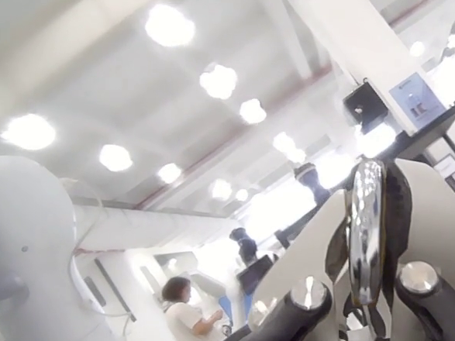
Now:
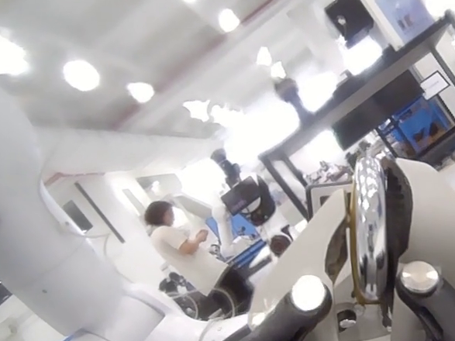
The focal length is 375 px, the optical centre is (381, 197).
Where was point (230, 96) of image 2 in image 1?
[251, 178]
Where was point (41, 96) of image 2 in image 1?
[76, 177]
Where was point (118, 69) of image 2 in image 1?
[150, 153]
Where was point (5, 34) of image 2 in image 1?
[49, 120]
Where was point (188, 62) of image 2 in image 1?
[214, 147]
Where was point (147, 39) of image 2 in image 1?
[179, 127]
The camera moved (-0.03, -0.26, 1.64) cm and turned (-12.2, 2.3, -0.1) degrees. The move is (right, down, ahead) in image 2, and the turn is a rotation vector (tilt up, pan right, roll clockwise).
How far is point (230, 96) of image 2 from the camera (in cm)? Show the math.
Same point in image 1: (251, 178)
Lens distortion: small
With the camera's turn undone = (251, 178) rotated by (12.2, -2.3, 0.1) degrees = (229, 95)
Parallax in x = 229 − 230 = -1 px, too small to triangulate
Depth by eye ≈ 580.6 cm
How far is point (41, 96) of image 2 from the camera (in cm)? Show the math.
Same point in image 1: (76, 177)
Lens distortion: too large to triangulate
Depth by eye ≈ 405.4 cm
